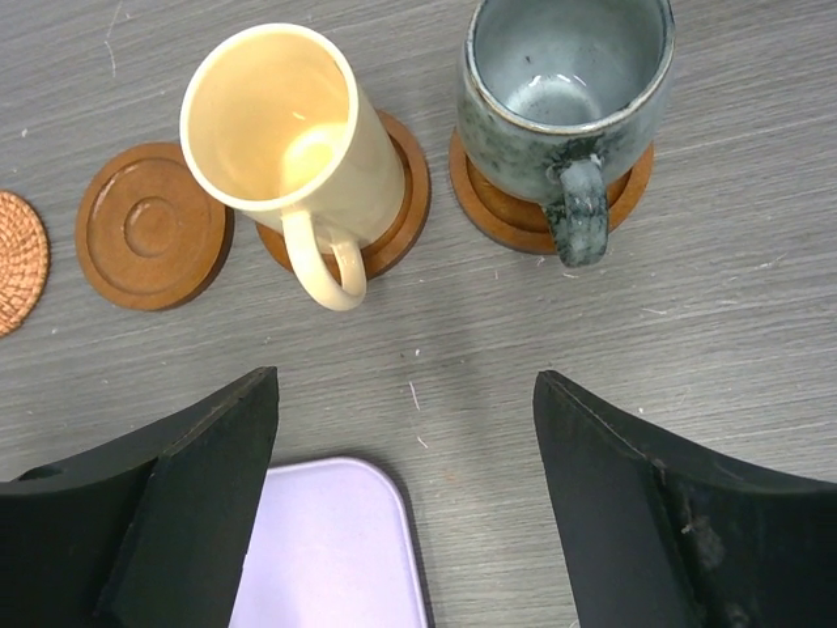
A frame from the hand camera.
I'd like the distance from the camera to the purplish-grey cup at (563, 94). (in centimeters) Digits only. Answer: 27.6
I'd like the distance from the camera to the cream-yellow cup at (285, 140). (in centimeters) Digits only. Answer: 29.0
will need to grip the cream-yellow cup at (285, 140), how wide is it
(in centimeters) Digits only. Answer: 6.9
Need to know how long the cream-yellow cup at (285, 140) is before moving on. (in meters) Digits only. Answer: 0.118
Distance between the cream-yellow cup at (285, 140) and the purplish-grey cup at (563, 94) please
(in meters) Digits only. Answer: 0.155
